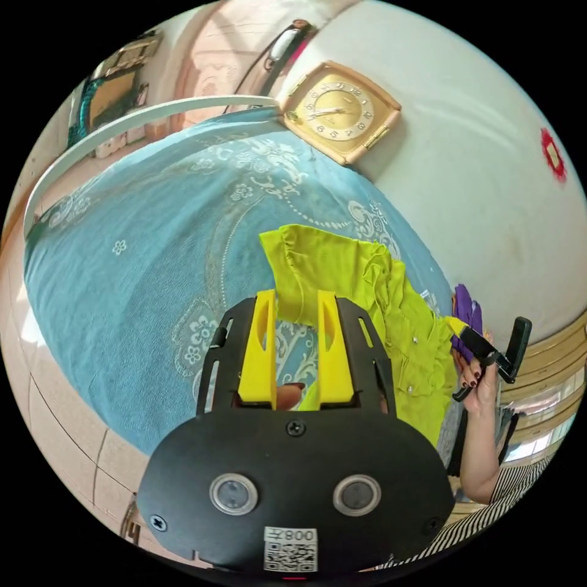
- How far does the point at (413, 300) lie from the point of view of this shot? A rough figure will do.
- 52 centimeters.
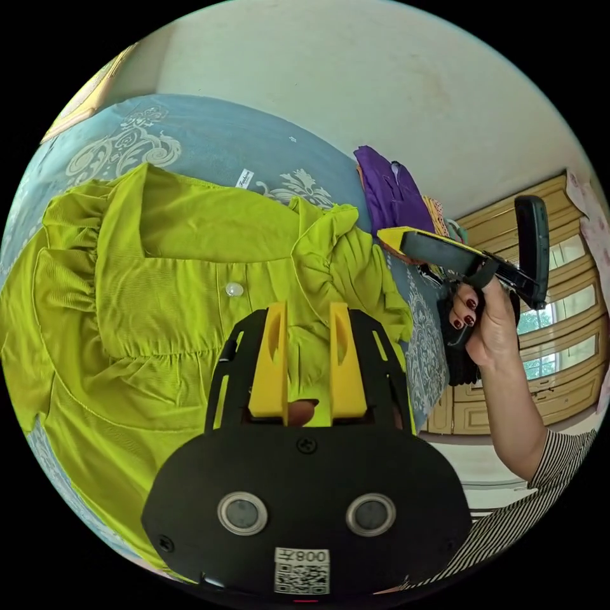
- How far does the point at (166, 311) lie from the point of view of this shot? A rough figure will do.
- 17 centimeters.
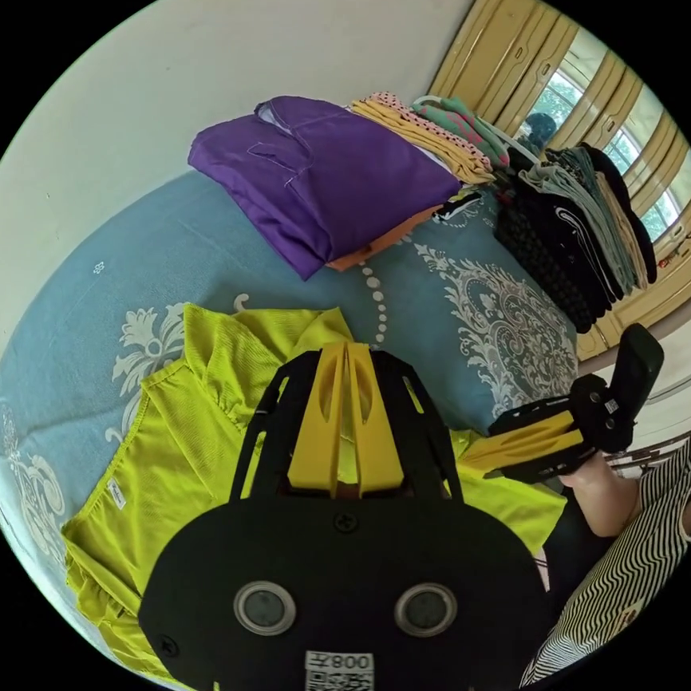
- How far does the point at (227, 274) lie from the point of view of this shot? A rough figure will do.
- 29 centimeters.
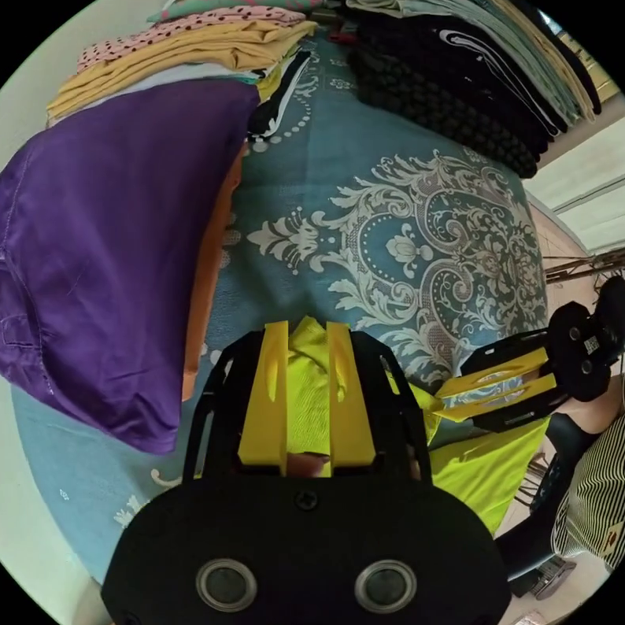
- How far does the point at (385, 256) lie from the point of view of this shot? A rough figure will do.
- 25 centimeters.
